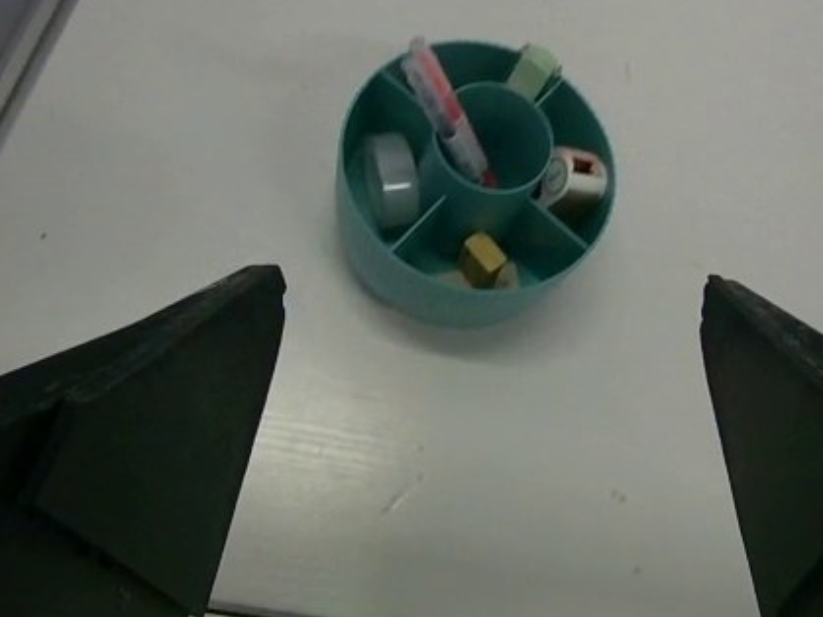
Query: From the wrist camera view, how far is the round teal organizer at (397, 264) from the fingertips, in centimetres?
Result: ~23.1 cm
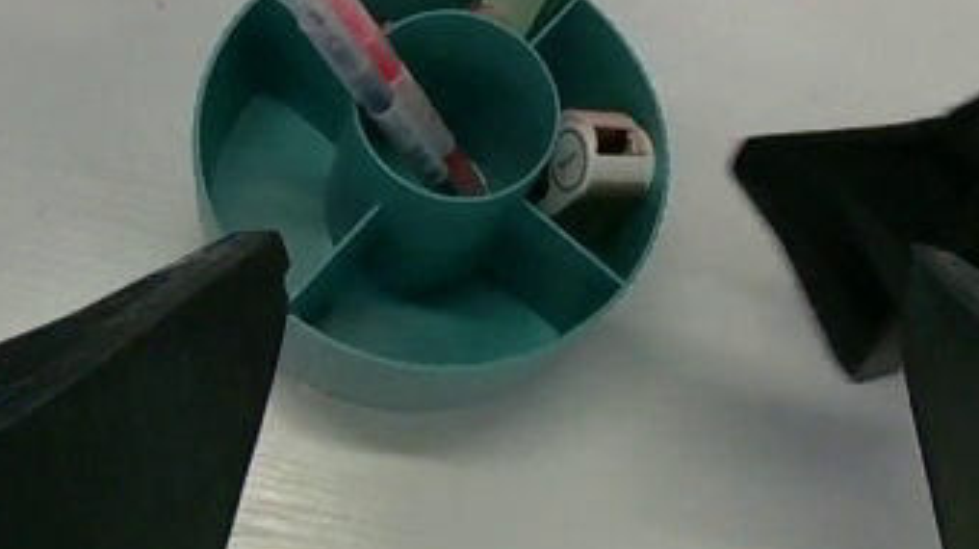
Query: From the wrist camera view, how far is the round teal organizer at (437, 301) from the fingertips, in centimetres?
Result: ~26.9 cm
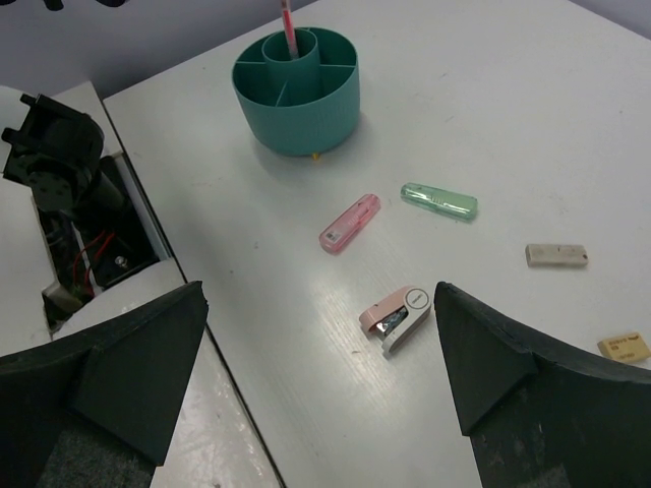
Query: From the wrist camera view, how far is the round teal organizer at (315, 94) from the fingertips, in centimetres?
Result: ~37.3 cm
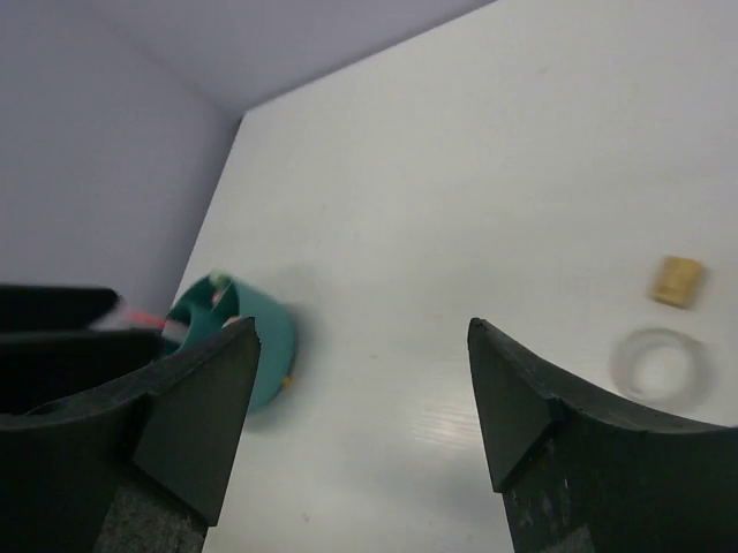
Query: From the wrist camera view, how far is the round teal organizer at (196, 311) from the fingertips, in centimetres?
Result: ~35.2 cm
